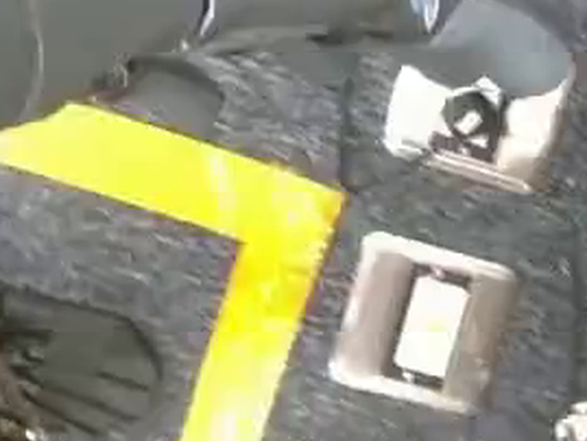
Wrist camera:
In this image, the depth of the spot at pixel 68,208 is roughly 0.73 meters.
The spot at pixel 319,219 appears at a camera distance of 0.71 meters.
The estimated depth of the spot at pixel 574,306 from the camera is 0.70 meters.
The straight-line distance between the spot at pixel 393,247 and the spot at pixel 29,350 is 0.29 meters.
